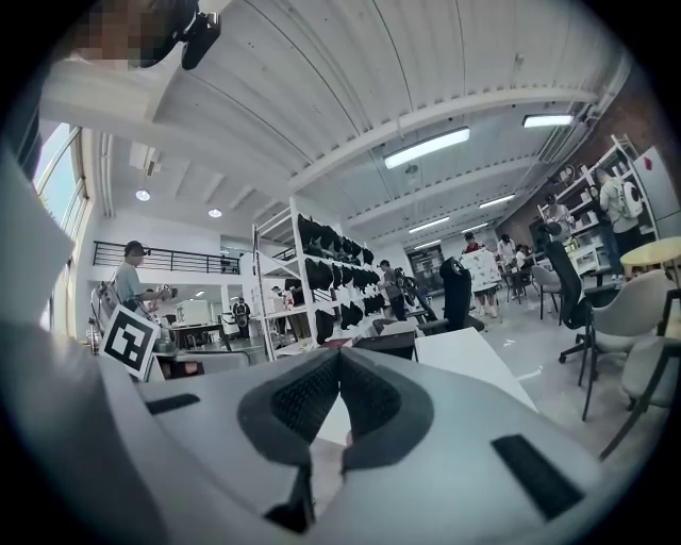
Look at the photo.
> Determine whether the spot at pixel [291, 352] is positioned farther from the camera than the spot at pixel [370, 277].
No.
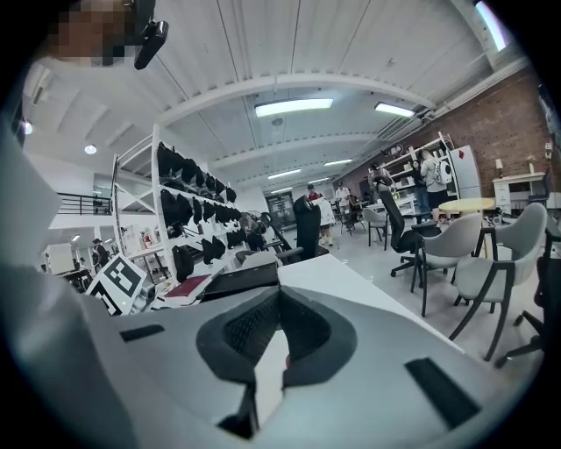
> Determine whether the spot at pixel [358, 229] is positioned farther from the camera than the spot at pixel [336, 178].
No.
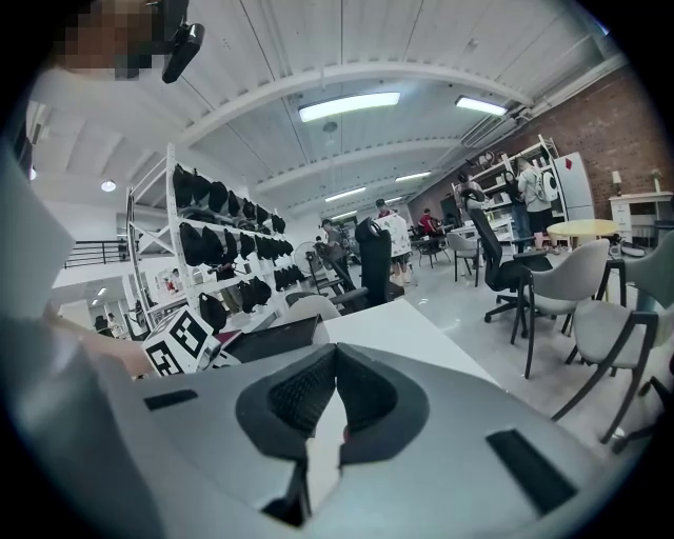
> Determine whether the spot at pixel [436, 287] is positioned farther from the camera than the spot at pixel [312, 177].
No.
